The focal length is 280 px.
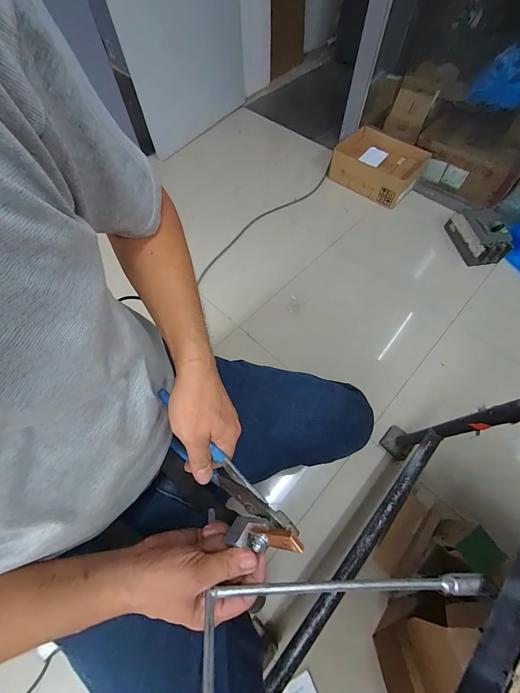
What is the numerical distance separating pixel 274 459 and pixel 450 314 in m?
1.101

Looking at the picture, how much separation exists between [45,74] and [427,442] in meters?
0.810

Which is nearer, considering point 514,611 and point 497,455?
point 514,611

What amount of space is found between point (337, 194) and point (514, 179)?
73.0 centimetres

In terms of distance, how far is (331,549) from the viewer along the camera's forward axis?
2.628 ft

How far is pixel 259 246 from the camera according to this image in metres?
1.606

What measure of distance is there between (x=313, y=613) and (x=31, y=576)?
1.668 ft

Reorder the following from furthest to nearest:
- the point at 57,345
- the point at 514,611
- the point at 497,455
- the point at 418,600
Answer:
1. the point at 497,455
2. the point at 418,600
3. the point at 514,611
4. the point at 57,345

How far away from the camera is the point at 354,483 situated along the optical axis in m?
0.878

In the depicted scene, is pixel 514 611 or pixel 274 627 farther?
pixel 274 627

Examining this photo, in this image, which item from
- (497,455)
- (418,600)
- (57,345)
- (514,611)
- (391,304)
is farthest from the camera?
(391,304)

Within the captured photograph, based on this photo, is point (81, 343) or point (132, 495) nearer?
point (81, 343)

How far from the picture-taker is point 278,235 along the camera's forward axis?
5.154 feet

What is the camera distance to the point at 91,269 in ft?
0.664

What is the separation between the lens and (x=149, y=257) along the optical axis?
0.295 meters

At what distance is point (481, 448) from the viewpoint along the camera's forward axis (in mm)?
816

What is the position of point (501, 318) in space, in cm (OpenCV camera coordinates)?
(94.9, -11.2, 109.2)

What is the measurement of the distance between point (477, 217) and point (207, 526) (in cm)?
139.5

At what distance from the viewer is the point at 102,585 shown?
0.247m

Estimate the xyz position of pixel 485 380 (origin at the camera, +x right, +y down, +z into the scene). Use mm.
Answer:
(894, 137, 1101)

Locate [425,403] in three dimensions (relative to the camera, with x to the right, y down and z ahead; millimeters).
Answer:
(537, 187, 902)

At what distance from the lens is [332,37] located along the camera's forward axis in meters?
1.732

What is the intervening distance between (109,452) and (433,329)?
4.297 ft
